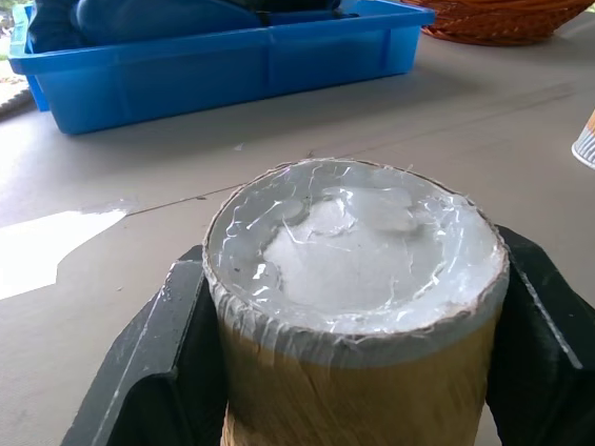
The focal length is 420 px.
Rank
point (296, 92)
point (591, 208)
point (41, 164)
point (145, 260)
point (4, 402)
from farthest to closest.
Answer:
point (296, 92)
point (41, 164)
point (591, 208)
point (145, 260)
point (4, 402)

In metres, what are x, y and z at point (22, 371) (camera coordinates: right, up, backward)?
(-0.092, -0.050, -0.141)

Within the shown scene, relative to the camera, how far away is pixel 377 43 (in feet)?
1.242

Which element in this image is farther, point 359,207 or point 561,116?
point 561,116

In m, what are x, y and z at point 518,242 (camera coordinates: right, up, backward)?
(0.041, -0.004, -0.076)

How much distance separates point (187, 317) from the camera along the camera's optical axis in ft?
0.215

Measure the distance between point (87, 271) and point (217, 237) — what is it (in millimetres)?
138

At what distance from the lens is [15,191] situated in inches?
9.61

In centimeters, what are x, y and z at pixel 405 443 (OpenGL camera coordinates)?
(1.7, -3.5, -6.5)

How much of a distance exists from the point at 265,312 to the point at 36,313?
0.473 feet

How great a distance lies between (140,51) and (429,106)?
0.229 meters

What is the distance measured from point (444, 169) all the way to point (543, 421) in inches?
8.41

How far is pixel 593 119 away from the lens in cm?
25.7

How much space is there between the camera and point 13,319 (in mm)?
162

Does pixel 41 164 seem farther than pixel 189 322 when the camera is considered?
Yes

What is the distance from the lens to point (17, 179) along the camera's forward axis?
257 millimetres

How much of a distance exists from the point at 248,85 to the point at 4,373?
0.269 meters

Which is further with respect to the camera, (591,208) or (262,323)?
(591,208)

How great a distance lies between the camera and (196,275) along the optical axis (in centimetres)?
7.6

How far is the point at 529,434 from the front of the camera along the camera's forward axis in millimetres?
64

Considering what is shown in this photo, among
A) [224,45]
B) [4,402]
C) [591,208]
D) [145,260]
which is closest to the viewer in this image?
[4,402]

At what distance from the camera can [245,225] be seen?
7.8cm

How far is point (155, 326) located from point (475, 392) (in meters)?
0.054
